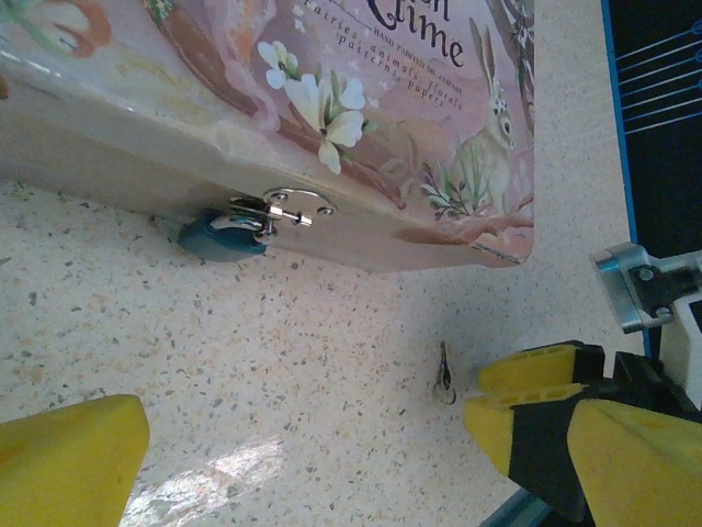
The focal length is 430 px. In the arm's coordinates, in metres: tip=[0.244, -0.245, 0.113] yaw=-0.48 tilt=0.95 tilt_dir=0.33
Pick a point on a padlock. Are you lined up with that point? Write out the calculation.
Padlock: at (234, 235)
Going straight down, the gripper lands at: (178, 378)
Error right in the picture ≈ 0.000 m
Error up in the picture ≈ 0.051 m
Picture right, in the arm's axes = (cos(yaw), sin(yaw)) = (cos(-0.48), sin(-0.48)) = (0.887, -0.462)
Picture up, in the arm's axes = (-sin(yaw), cos(yaw)) = (0.462, 0.887)
Move = error right × picture right + error up × picture up = 0.000 × (0.887, -0.462) + 0.051 × (0.462, 0.887) = (0.024, 0.045) m
Goal = tip + move = (0.244, -0.245) + (0.024, 0.045) = (0.268, -0.200) m
Distance to move = √(0.024² + 0.045²) = 0.051 m
Lined up (within 0.02 m)? 0.051 ≥ 0.02, so no
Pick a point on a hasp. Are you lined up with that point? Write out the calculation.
Hasp: at (287, 205)
Going straight down, the gripper lands at: (178, 378)
Error right in the picture ≈ -0.001 m
Error up in the picture ≈ 0.055 m
Picture right, in the arm's axes = (cos(yaw), sin(yaw)) = (cos(-0.48), sin(-0.48)) = (0.887, -0.462)
Picture up, in the arm's axes = (-sin(yaw), cos(yaw)) = (0.462, 0.887)
Move = error right × picture right + error up × picture up = -0.001 × (0.887, -0.462) + 0.055 × (0.462, 0.887) = (0.025, 0.049) m
Goal = tip + move = (0.244, -0.245) + (0.025, 0.049) = (0.269, -0.196) m
Distance to move = √(0.025² + 0.049²) = 0.055 m
Lined up (within 0.02 m)? 0.055 ≥ 0.02, so no
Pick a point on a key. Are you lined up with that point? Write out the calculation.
Key: at (444, 380)
Going straight down, the gripper lands at: (178, 378)
Error right in the picture ≈ 0.172 m
Error up in the picture ≈ -0.013 m
Picture right, in the arm's axes = (cos(yaw), sin(yaw)) = (cos(-0.48), sin(-0.48)) = (0.887, -0.462)
Picture up, in the arm's axes = (-sin(yaw), cos(yaw)) = (0.462, 0.887)
Move = error right × picture right + error up × picture up = 0.172 × (0.887, -0.462) + (-0.013) × (0.462, 0.887) = (0.147, -0.091) m
Goal = tip + move = (0.244, -0.245) + (0.147, -0.091) = (0.391, -0.336) m
Distance to move = √(0.147² + (-0.091)²) = 0.173 m
Lined up (within 0.02 m)? 0.173 ≥ 0.02, so no
